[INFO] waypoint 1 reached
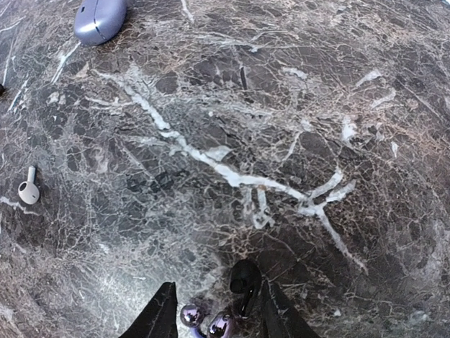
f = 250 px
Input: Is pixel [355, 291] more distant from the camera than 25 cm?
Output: No.
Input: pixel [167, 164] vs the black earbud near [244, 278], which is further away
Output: Pixel [167, 164].
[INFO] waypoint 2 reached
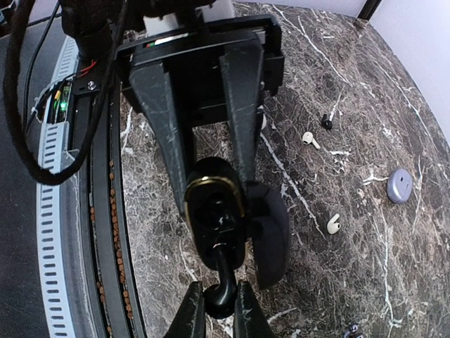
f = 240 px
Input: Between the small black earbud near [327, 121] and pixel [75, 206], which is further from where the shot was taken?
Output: The small black earbud near [327, 121].
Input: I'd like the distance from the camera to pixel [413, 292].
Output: Around 26.4 cm.
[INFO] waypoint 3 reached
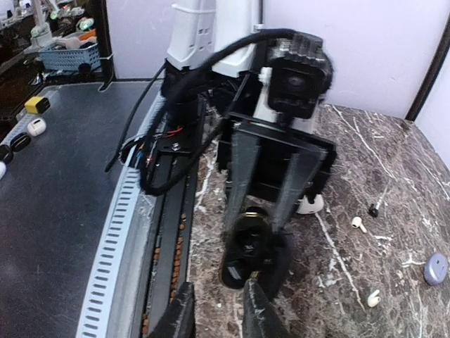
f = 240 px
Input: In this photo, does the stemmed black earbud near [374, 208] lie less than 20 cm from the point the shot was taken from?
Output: No.
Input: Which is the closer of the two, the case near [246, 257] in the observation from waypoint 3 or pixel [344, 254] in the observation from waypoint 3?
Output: The case near [246, 257] in the observation from waypoint 3.
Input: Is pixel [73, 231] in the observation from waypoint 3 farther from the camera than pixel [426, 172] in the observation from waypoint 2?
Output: No.
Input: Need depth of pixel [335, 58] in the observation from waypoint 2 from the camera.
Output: Around 43.8 cm.
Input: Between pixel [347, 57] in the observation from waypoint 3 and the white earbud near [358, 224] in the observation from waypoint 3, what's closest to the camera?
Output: The white earbud near [358, 224] in the observation from waypoint 3.
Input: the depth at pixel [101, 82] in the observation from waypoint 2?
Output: Around 33.1 cm.
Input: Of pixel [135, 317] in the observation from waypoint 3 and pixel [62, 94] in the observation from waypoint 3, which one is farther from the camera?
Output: Pixel [62, 94] in the observation from waypoint 3.
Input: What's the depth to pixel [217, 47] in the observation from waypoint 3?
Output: Around 26.7 cm.
